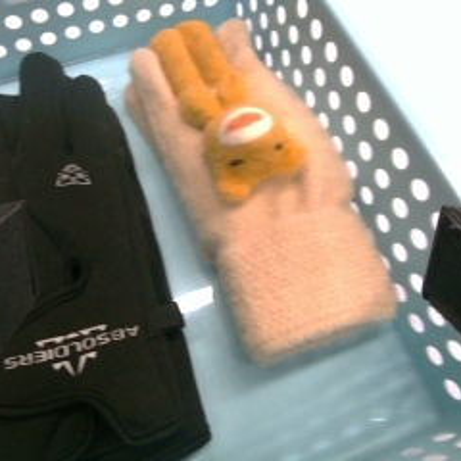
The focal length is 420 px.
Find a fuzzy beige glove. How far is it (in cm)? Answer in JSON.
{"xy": [287, 239], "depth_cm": 17.8}
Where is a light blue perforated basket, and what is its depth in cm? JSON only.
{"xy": [394, 396], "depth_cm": 19.3}
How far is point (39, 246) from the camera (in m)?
0.18
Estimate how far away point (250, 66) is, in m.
0.22
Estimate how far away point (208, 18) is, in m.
0.27
